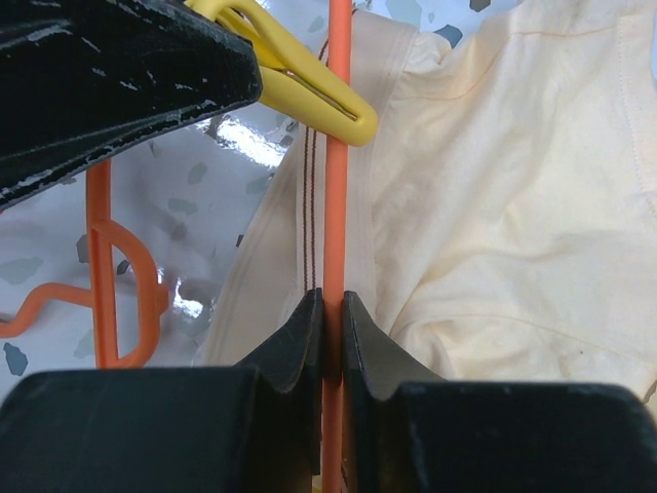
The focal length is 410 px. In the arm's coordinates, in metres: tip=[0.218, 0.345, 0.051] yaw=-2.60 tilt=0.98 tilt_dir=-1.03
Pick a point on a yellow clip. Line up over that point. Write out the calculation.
Yellow clip: at (302, 89)
Going straight down, the gripper lands at: (332, 300)
Gap right in the picture ≈ -0.007 m
Gap up in the picture ≈ 0.054 m
Picture right, in the arm's axes = (cos(yaw), sin(yaw)) = (cos(-2.60), sin(-2.60)) = (-0.857, -0.516)
Picture up, in the arm's axes = (-sin(yaw), cos(yaw)) = (0.516, -0.857)
Move = gap right × picture right + gap up × picture up = -0.007 × (-0.857, -0.516) + 0.054 × (0.516, -0.857) = (0.034, -0.043) m
New position = tip + move = (0.218, 0.345) + (0.034, -0.043) = (0.252, 0.302) m
Distance to move = √(0.034² + (-0.043)²) = 0.055 m
Lined up to begin with (within 0.02 m)? 0.055 ≥ 0.02, so no
